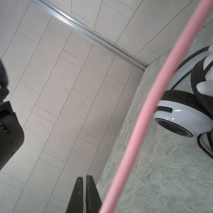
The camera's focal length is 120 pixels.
For this image, is the white-and-black headphones @ (187, 114) less than 40 centimetres away from the camera?
Answer: yep
For this image, is the surface at (47, 188) less than 20 centimetres away from the camera?
Answer: nope
For this image, is the surface at (15, 199) less than 110 centimetres away from the camera?
Answer: yep
